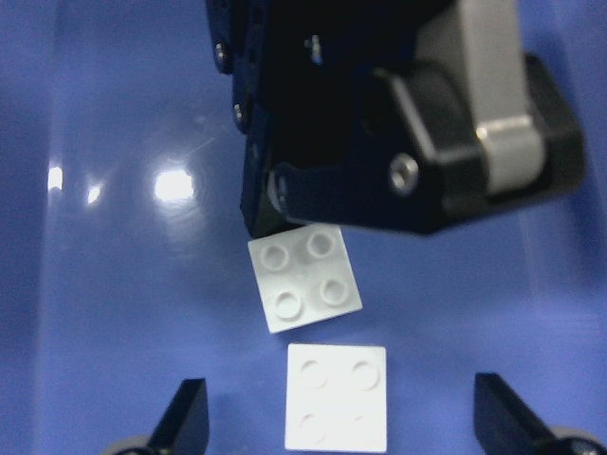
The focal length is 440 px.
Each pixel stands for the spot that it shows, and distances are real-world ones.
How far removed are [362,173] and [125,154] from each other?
136 millimetres

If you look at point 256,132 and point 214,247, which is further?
point 214,247

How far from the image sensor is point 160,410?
0.157m

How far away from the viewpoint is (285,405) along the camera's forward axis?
6.18 inches

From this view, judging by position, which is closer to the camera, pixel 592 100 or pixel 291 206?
pixel 291 206

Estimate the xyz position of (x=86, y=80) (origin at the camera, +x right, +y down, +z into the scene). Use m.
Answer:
(-0.091, -0.061, 0.182)

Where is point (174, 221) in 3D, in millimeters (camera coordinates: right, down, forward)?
(-50, -2, 170)

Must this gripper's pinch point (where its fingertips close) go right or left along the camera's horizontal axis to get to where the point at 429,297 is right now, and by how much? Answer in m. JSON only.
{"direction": "right", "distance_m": 0.034}

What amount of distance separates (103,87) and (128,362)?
0.111 meters

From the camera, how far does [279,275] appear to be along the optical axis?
0.145 metres

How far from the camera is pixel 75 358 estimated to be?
0.527ft

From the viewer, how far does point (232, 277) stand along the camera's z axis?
0.166m

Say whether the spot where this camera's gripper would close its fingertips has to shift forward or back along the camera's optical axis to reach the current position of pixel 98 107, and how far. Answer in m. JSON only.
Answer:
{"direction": "forward", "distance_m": 0.020}

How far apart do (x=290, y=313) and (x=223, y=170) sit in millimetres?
65

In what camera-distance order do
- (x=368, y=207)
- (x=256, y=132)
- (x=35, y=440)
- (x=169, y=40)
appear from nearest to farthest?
(x=368, y=207)
(x=256, y=132)
(x=35, y=440)
(x=169, y=40)

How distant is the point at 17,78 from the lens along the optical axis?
17.2cm

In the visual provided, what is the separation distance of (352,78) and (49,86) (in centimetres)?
16.4

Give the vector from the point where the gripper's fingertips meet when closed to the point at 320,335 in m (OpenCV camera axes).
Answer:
(-0.006, -0.018, 0.002)

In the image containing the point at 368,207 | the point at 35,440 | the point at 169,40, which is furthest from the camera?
the point at 169,40

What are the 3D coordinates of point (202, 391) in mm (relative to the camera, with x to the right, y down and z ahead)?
(-32, 52, 138)

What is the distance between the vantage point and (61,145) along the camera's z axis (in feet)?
0.580

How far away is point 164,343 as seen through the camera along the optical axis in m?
0.161

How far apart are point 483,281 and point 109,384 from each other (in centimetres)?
14.2

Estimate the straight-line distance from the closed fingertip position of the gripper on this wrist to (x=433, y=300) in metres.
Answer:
0.047

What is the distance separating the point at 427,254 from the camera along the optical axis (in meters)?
0.167

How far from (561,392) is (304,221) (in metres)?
0.124

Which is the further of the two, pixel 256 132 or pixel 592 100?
pixel 592 100
